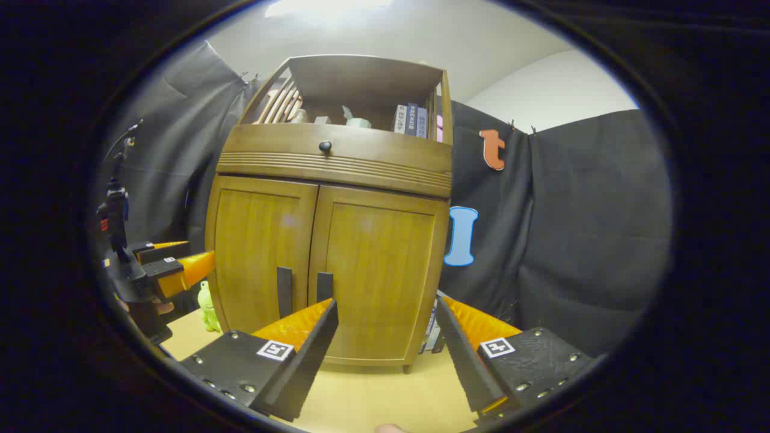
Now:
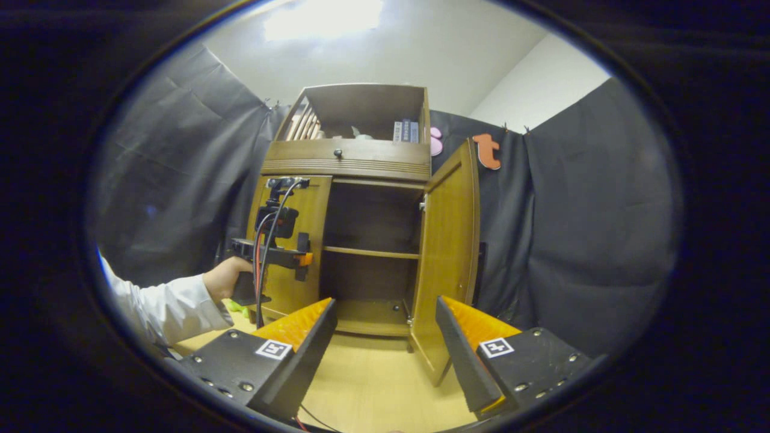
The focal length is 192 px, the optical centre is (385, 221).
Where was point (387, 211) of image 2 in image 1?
hidden
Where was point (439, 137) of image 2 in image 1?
[442, 126]
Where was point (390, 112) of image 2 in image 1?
[394, 93]
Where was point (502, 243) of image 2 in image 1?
[497, 251]
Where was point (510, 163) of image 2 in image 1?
[514, 165]
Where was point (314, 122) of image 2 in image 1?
[294, 98]
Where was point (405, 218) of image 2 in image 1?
hidden
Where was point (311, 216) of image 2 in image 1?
[287, 239]
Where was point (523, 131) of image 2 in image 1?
[529, 131]
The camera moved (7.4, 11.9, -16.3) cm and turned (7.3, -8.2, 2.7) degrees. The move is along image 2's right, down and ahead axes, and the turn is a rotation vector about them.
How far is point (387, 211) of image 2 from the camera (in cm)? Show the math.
In image 1: hidden, so can't triangulate
Depth ≈ 95.6 cm
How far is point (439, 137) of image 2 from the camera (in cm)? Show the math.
In image 1: (442, 126)
Lens distortion: too large to triangulate
Depth ≈ 108.7 cm
